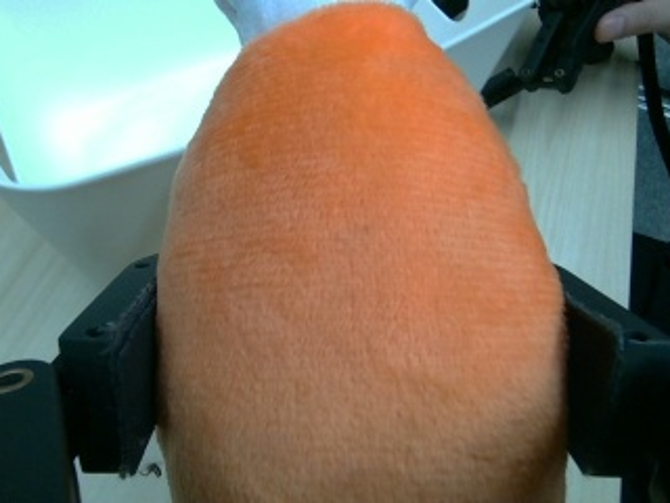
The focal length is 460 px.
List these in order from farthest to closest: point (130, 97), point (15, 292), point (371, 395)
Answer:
point (130, 97) → point (15, 292) → point (371, 395)

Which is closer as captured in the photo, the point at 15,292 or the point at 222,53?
the point at 15,292

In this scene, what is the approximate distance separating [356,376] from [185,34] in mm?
324

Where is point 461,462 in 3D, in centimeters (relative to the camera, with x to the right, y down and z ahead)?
(1.7, 2.8, 6.3)

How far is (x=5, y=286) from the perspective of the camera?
0.856 feet

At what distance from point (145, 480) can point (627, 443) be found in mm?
233

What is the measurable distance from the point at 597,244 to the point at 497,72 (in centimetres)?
14.6

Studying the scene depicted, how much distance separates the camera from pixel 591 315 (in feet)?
0.247

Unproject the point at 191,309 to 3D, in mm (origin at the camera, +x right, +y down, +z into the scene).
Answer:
(-22, 9, 69)

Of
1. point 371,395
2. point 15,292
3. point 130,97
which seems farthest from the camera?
point 130,97

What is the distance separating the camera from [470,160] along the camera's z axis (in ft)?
0.241

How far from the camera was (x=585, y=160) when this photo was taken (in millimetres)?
359

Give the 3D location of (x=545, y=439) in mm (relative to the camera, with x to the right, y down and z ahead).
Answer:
(31, 28, 70)

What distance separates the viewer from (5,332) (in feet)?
0.821

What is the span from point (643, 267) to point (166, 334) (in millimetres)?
476

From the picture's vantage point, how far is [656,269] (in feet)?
1.431

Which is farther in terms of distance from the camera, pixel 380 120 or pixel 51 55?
pixel 51 55

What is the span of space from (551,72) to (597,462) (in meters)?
0.302

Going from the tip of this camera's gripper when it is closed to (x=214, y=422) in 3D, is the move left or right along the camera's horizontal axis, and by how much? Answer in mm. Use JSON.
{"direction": "left", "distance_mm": 18}

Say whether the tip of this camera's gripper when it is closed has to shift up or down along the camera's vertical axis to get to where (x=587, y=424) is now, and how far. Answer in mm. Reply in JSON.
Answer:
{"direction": "down", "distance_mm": 20}

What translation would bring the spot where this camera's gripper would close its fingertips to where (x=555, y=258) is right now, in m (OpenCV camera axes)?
(0.148, -0.003, 0.206)

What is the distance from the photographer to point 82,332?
6.4cm

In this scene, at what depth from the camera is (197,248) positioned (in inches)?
2.78

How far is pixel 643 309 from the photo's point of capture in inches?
16.32

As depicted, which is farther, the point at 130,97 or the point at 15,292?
the point at 130,97

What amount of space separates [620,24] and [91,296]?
0.373m

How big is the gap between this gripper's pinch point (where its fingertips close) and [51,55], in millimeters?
266
